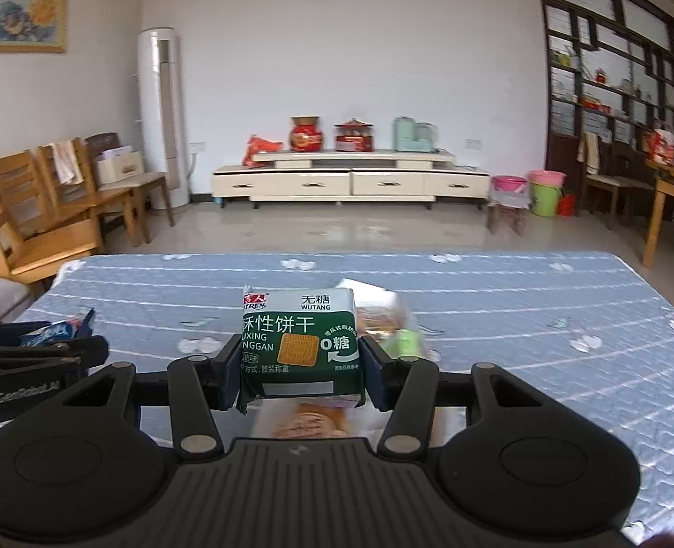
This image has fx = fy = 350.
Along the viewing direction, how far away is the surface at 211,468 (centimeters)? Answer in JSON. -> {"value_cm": 4.9}
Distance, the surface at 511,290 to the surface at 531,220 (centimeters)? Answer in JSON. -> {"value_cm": 232.5}
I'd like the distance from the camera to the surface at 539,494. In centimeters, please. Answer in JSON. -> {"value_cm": 4.2}
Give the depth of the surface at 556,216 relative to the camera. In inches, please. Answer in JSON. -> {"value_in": 100.1}
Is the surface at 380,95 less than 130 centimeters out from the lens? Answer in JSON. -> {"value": false}
